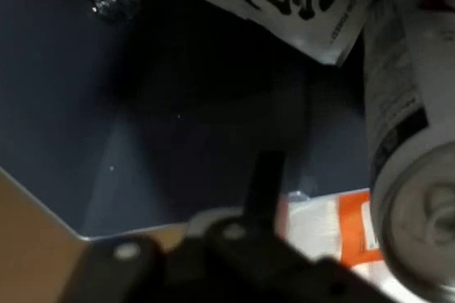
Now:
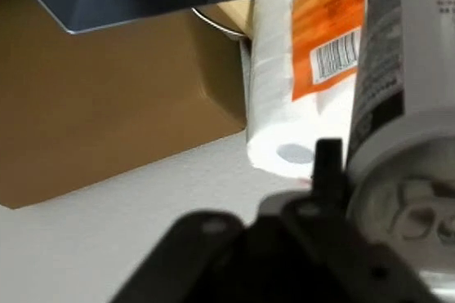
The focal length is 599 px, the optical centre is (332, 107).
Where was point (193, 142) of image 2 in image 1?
hidden
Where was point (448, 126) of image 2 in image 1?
moved
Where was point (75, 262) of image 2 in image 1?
out of view
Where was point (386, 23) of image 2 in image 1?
moved
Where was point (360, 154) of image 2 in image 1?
moved
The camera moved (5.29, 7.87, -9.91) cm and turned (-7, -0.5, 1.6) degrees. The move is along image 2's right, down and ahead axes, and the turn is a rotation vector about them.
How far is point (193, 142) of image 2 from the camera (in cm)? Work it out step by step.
In image 1: hidden, so can't triangulate
Estimated depth: about 103.7 cm
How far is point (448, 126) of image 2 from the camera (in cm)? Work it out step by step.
In image 1: it moved, so can't triangulate
Estimated depth: about 13.0 cm
